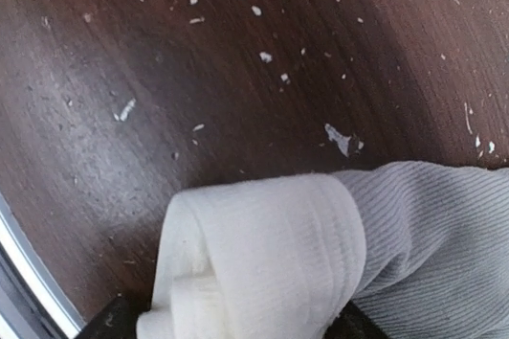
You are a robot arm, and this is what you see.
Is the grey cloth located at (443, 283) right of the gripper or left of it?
right
